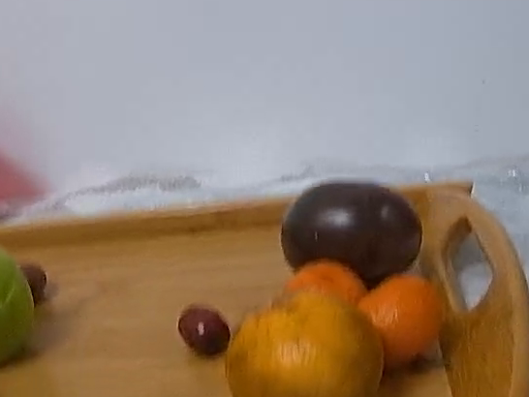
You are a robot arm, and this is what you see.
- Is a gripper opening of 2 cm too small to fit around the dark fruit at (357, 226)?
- Yes.
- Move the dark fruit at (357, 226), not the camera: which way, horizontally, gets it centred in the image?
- Left.
